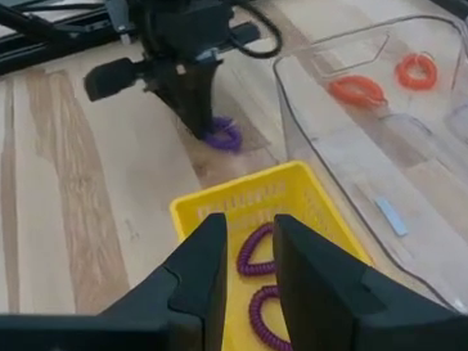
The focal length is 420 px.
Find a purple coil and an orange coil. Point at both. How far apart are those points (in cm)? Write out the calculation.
Purple coil: pixel (257, 301), depth ≈ 30.9 cm
Orange coil: pixel (415, 82), depth ≈ 46.0 cm
Difference in the image plane ≈ 27.0 cm
Depth difference = 46.0 - 30.9 = 15.1 cm
Distance = √(difference in the image plane² + depth difference²) = √(27.0² + 15.1²) = 30.9 cm
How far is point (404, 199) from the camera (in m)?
0.362
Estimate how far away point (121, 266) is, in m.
0.352
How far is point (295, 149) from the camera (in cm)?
41.9
